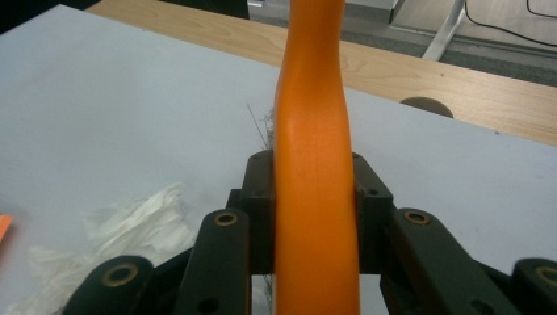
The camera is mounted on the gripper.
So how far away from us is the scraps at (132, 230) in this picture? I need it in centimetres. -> I'd say 15.9 cm.
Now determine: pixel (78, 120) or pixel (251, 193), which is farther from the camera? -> Pixel (78, 120), by depth.
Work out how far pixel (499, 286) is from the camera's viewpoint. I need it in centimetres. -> 6.1 cm or so.
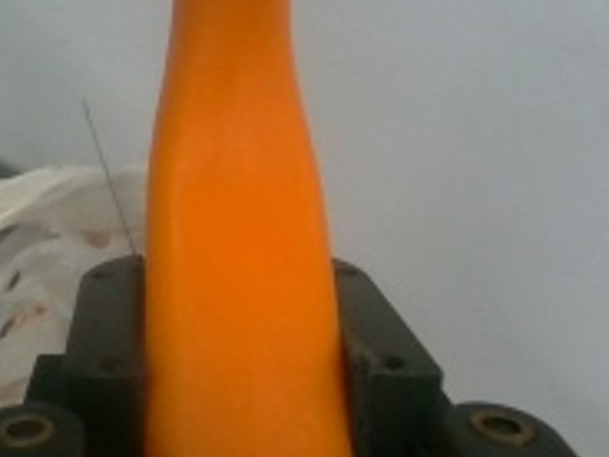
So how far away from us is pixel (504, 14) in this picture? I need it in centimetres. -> I'd say 21.1 cm.
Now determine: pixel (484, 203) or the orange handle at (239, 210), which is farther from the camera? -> Pixel (484, 203), by depth.
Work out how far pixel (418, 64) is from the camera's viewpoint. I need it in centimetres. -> 20.0 cm or so.
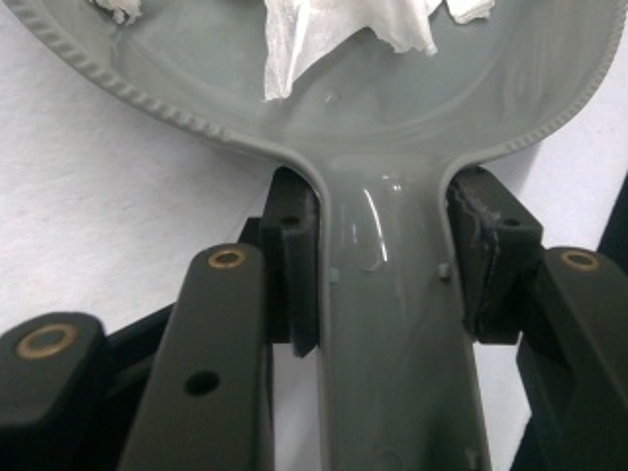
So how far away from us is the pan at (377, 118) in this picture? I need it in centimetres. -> I'd say 12.1 cm.
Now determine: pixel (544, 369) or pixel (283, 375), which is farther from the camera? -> Pixel (283, 375), by depth.
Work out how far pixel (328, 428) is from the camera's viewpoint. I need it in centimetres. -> 7.8 cm or so.
